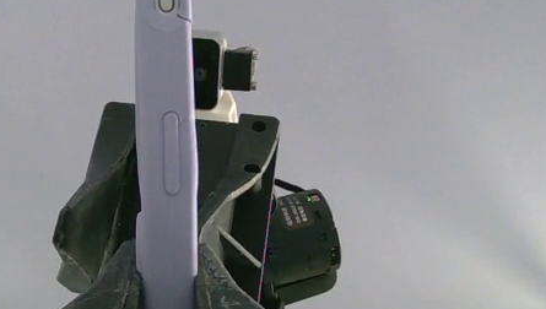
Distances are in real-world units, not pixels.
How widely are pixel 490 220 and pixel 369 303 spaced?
21.3cm

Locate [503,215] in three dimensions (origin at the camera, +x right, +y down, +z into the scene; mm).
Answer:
(332, 91, 839)

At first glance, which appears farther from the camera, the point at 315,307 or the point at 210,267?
the point at 315,307

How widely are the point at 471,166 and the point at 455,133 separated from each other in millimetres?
57

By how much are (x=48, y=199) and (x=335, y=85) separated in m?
0.42

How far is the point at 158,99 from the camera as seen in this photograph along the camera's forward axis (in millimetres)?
121

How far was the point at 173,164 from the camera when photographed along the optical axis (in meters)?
0.12

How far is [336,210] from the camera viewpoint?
784 millimetres

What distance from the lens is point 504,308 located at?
88.5 centimetres

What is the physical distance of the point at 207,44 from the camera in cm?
29.4

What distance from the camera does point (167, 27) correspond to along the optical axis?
4.88 inches

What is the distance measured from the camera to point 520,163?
82.2cm

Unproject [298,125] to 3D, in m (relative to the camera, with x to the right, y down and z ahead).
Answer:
(0.031, -0.039, 0.742)

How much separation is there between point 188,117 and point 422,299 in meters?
0.81

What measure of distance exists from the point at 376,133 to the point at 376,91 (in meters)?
0.06

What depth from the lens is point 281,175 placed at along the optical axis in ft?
2.48

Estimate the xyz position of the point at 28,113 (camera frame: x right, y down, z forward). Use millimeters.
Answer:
(-321, -56, 656)

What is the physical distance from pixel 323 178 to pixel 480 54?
0.858 feet

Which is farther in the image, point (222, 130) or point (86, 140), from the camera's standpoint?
point (86, 140)

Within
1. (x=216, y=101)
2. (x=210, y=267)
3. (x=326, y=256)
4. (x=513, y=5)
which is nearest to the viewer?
(x=210, y=267)

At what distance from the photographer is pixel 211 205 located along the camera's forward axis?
0.662 feet

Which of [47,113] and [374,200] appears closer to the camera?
[47,113]

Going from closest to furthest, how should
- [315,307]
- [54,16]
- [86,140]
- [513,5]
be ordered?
1. [54,16]
2. [86,140]
3. [513,5]
4. [315,307]
